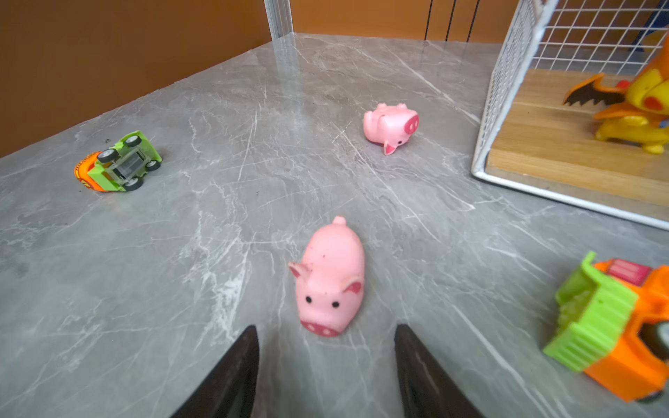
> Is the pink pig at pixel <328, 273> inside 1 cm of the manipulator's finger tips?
No
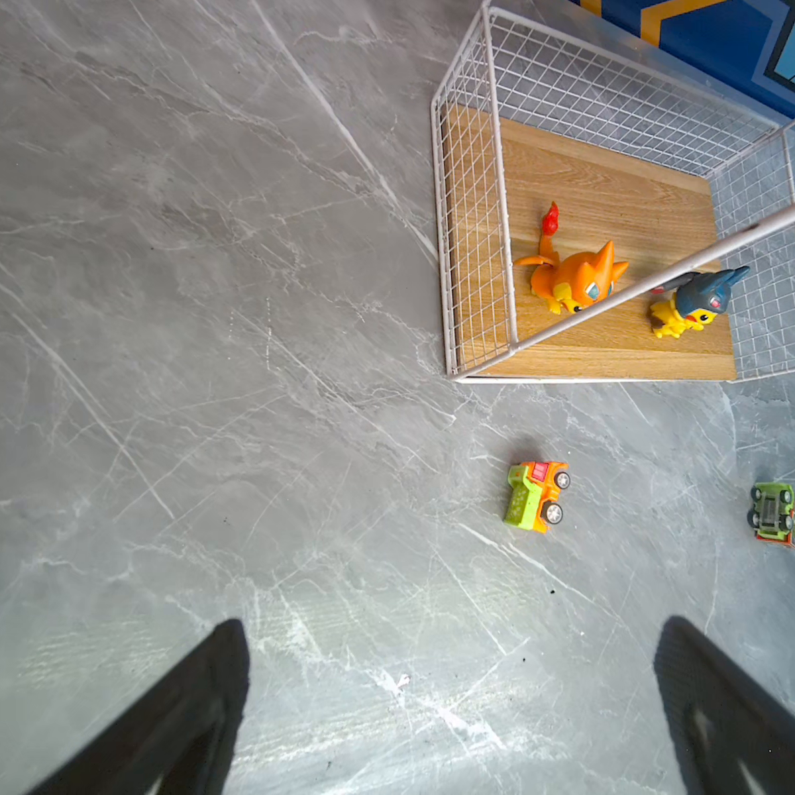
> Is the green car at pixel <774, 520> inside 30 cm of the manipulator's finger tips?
No
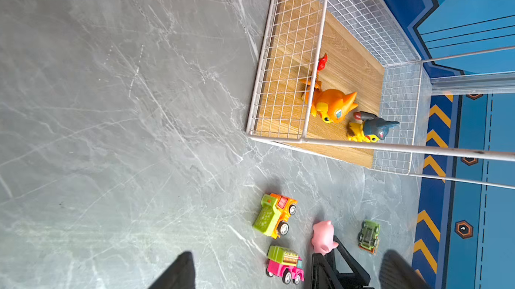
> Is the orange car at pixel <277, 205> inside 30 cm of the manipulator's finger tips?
Yes
